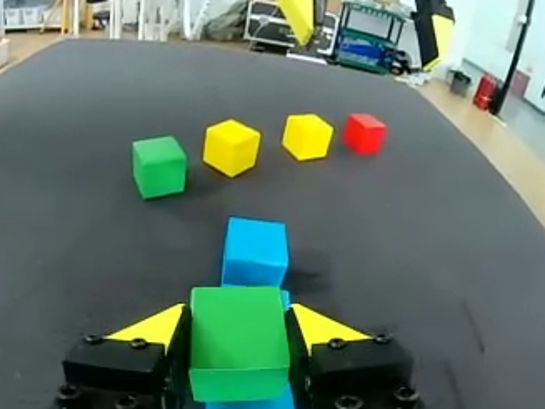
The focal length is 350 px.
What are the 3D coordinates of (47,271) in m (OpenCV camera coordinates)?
(-0.122, 0.039, 0.163)

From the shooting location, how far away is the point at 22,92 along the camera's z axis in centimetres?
32.4

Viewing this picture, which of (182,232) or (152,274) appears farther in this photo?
(182,232)

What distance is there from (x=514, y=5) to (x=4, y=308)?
5132 millimetres

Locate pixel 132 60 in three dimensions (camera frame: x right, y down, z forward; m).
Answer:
(-0.202, -0.207, 0.453)

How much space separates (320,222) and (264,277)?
0.085 m

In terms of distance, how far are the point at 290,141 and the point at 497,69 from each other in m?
4.793

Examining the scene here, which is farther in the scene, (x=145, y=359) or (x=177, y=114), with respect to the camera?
(x=177, y=114)

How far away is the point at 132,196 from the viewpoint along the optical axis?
0.228 metres

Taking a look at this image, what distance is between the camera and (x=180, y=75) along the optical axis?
428 mm

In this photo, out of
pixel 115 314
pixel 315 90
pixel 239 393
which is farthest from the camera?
pixel 315 90

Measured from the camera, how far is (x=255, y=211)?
243 mm

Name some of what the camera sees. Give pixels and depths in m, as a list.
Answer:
- green cube [240, 339]: 0.092 m

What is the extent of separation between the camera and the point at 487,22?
371.2 cm

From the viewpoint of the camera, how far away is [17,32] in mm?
3153

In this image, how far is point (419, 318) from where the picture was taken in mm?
190

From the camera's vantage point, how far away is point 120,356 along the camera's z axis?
6.9 centimetres

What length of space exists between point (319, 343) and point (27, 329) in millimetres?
141
